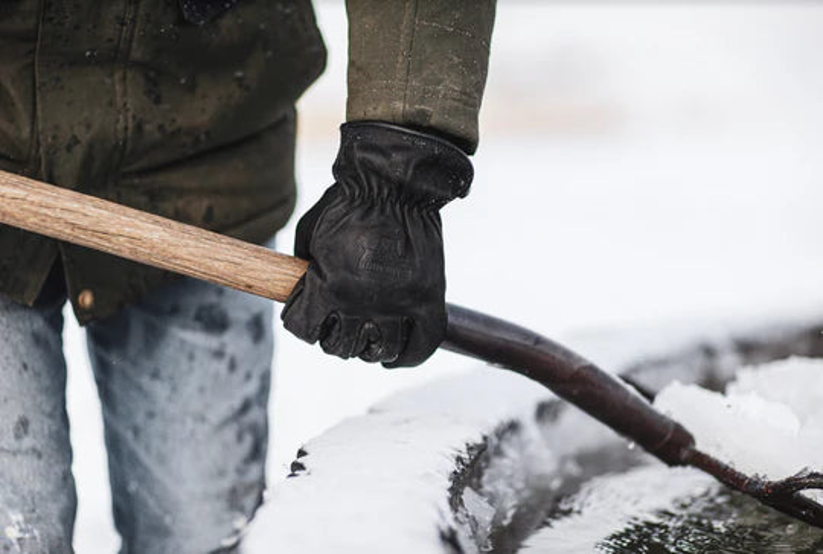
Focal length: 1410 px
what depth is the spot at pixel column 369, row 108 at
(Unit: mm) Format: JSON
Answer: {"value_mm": 1142}
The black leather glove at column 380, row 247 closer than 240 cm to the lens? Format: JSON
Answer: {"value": true}
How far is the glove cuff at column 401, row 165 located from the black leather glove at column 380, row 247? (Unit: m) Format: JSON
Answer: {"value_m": 0.067}
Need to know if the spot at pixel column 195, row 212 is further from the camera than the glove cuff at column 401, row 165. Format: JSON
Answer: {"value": true}
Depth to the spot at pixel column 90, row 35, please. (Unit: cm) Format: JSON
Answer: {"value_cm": 119.4}
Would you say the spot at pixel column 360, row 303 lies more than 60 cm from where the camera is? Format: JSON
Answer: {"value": true}
